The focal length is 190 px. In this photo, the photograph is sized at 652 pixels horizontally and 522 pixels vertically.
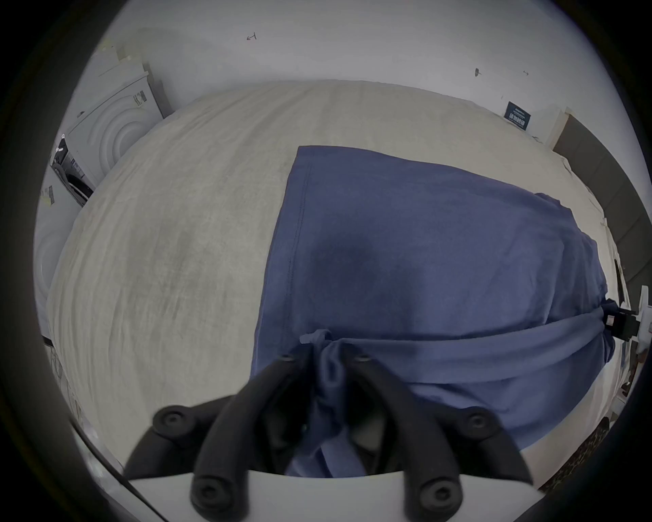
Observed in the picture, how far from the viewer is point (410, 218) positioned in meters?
0.155

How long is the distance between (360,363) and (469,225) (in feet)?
0.539

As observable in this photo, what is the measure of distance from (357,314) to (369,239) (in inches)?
2.32

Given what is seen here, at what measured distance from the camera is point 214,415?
4.6cm

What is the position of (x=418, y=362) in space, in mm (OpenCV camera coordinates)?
(61, 67, 107)

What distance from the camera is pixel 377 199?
6.51 inches

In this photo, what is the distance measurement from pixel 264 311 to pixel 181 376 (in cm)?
9.3

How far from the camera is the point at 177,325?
4.88 inches

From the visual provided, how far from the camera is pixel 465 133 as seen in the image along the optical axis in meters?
0.268

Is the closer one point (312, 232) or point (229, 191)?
point (312, 232)

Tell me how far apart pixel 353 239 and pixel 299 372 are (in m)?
0.104

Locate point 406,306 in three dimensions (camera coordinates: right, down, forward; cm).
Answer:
(5.6, 3.1, 12.5)

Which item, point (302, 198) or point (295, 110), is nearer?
point (302, 198)

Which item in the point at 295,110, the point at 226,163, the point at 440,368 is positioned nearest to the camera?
the point at 440,368

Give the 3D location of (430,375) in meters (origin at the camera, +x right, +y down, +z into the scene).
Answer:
(0.070, 0.076, 0.103)

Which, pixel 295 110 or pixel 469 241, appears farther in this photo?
pixel 295 110

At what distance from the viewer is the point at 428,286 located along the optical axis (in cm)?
12.9

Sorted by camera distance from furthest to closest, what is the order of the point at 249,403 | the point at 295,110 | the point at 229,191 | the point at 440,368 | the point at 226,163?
the point at 295,110
the point at 226,163
the point at 229,191
the point at 440,368
the point at 249,403

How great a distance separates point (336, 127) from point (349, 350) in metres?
0.290

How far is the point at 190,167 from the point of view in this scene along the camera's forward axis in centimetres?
22.4

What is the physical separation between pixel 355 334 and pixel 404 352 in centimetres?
3.6

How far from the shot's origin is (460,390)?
0.096 meters

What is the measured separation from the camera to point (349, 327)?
0.396ft
